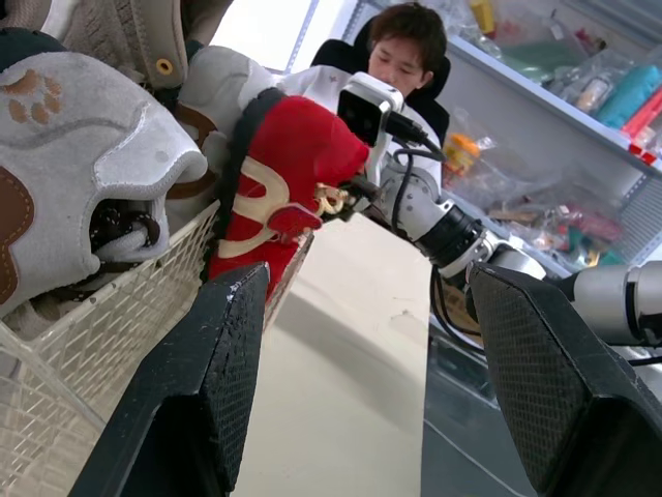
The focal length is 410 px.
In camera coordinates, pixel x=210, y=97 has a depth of twenty-four centimetres.
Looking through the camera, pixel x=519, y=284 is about eight centimetres away.
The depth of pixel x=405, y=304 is sixty centimetres.
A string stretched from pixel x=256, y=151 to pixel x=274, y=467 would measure twenty-two centimetres.
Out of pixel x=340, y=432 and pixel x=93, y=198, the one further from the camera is pixel x=340, y=432.
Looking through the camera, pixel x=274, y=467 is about twenty-nine centimetres away.
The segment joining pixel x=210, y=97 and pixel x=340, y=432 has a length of twenty-eight centimetres.
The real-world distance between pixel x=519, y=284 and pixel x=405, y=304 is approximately fifty-three centimetres.
